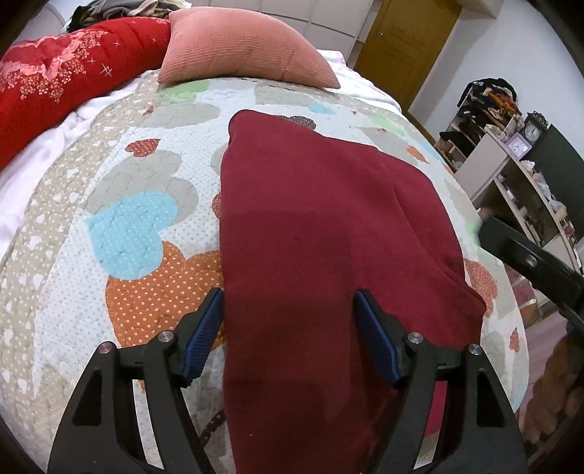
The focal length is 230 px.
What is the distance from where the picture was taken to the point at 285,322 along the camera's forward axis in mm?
96

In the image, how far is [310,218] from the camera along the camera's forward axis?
12.5cm

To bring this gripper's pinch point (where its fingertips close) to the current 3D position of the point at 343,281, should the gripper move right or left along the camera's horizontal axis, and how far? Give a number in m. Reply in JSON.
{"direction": "right", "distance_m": 0.028}

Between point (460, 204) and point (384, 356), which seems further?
point (460, 204)

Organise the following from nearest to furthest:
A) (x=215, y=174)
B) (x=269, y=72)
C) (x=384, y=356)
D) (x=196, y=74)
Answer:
(x=384, y=356), (x=215, y=174), (x=196, y=74), (x=269, y=72)

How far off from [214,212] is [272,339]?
0.415 ft

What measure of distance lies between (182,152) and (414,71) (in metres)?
3.213

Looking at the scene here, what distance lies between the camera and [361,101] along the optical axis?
1.685 feet

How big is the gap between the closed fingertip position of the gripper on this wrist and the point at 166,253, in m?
0.094

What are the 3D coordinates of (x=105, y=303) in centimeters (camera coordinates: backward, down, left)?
(-11.2, 4.5, 12.6)

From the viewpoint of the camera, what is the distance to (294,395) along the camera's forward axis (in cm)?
7.9

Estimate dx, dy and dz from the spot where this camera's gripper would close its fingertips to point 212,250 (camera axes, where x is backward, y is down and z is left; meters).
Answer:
(-0.031, -0.026, 0.056)

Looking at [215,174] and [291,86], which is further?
[291,86]

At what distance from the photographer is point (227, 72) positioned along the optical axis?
0.349 meters

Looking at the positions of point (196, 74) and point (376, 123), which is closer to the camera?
point (196, 74)

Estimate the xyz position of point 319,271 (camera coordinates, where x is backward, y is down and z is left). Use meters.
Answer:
(-0.112, 0.016, -0.016)

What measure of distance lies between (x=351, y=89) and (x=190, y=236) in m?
0.687

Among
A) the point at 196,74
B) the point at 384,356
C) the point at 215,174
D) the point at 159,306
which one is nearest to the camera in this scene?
the point at 384,356

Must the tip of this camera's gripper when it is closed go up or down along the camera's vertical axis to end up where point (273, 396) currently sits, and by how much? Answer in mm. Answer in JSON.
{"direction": "down", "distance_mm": 32}

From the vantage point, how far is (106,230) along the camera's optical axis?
0.144 meters

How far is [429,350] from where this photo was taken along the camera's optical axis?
62 millimetres

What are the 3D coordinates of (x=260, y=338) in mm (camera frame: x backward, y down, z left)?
(-91, 43, 12)

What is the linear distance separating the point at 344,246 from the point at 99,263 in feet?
0.579

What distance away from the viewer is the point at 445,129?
1.928 m

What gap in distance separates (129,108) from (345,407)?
43.8 centimetres

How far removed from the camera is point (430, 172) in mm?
353

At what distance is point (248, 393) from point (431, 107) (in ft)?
10.546
